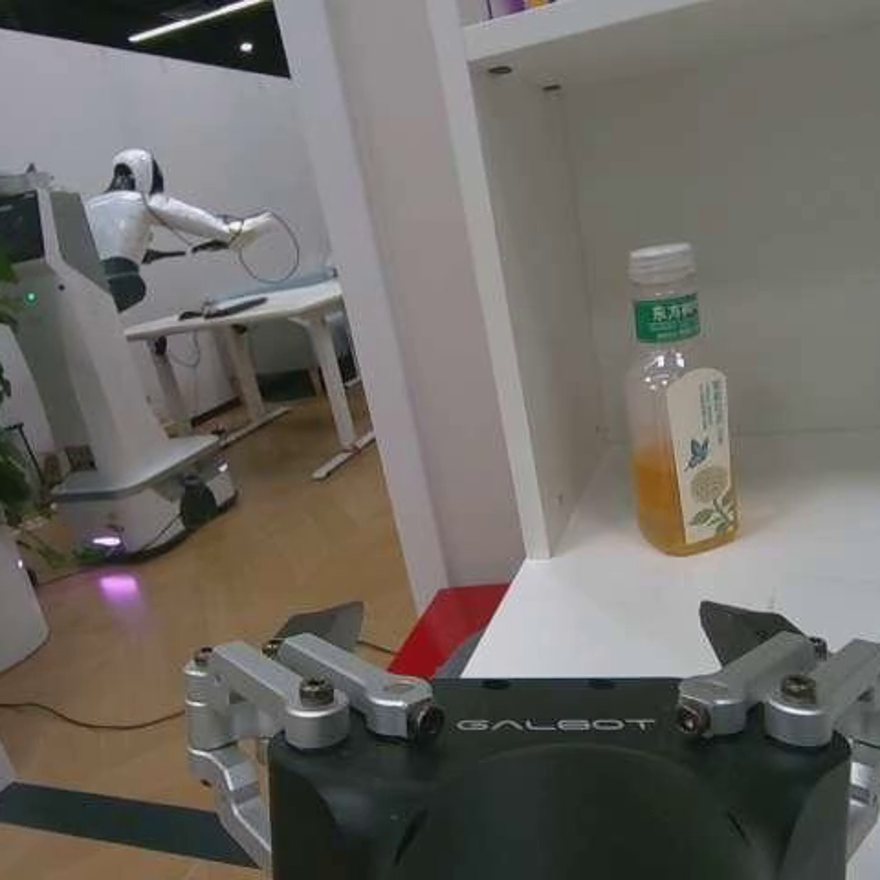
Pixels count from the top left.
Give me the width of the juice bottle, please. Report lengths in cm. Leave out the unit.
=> 6.4
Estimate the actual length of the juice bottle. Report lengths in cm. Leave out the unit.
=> 20.2
